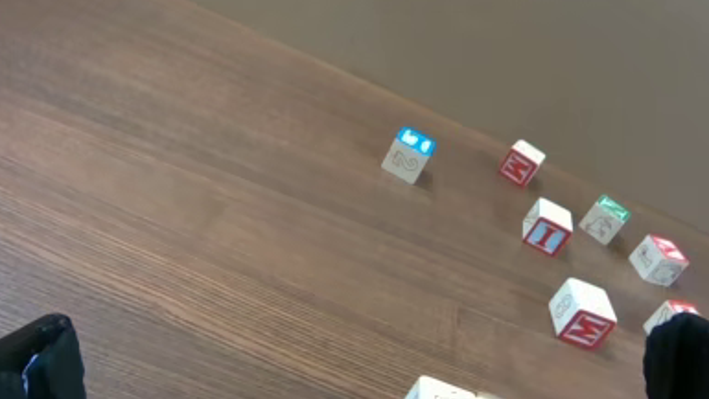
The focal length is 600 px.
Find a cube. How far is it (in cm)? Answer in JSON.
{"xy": [581, 306], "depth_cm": 39.9}
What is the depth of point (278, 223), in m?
0.387
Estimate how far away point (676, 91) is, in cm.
59.3
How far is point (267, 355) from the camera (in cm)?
29.9
